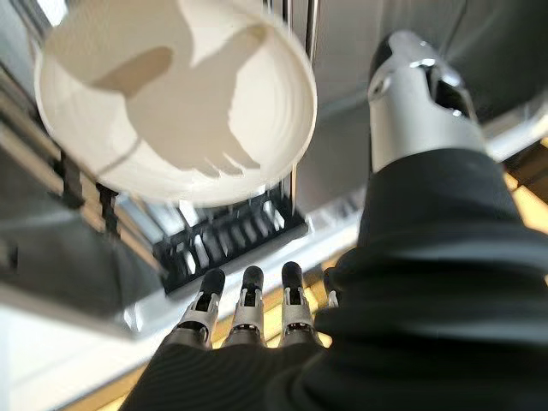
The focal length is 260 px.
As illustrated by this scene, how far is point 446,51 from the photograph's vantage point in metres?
0.533

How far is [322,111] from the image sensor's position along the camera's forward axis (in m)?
0.496

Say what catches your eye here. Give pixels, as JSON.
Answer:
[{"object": "plate", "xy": [172, 103]}]
